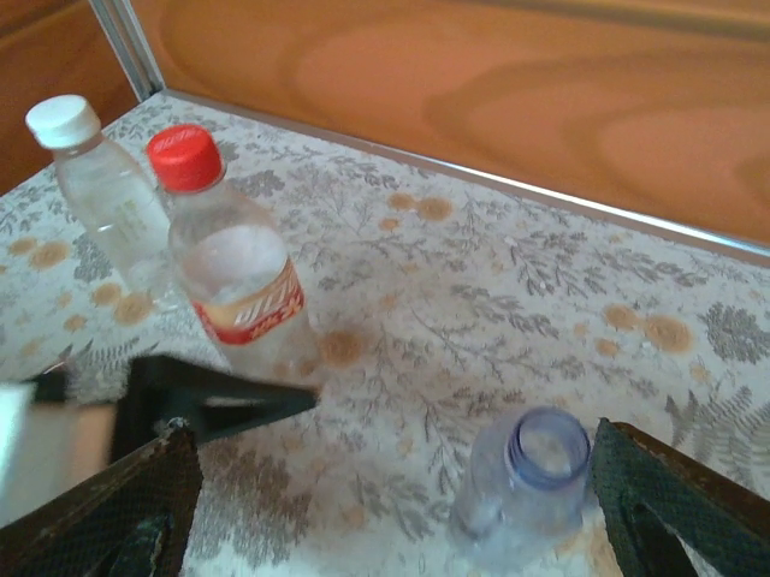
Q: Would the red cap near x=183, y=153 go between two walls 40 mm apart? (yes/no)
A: Yes
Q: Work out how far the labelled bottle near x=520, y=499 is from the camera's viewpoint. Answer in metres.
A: 0.184 m
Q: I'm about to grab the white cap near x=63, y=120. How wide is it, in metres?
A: 0.040 m
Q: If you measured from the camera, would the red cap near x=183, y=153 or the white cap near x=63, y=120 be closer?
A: The red cap
